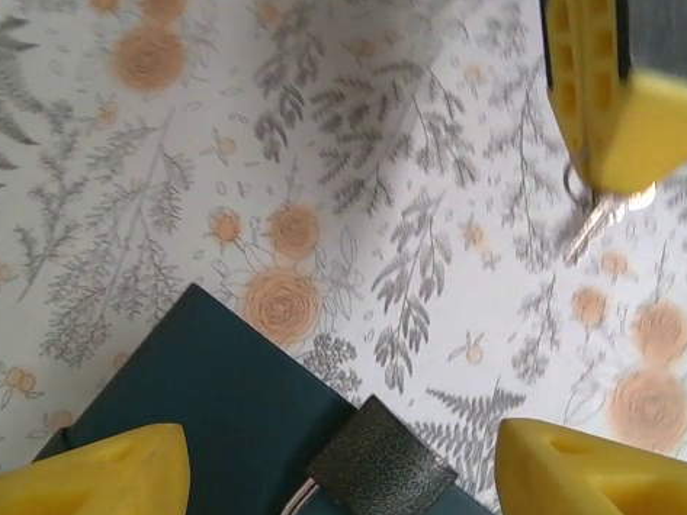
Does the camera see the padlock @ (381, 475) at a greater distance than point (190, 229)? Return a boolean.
False
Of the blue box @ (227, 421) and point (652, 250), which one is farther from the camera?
point (652, 250)
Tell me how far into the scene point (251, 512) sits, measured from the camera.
That's 16.3 cm.
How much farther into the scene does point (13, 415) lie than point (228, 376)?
By about 12.2 cm.
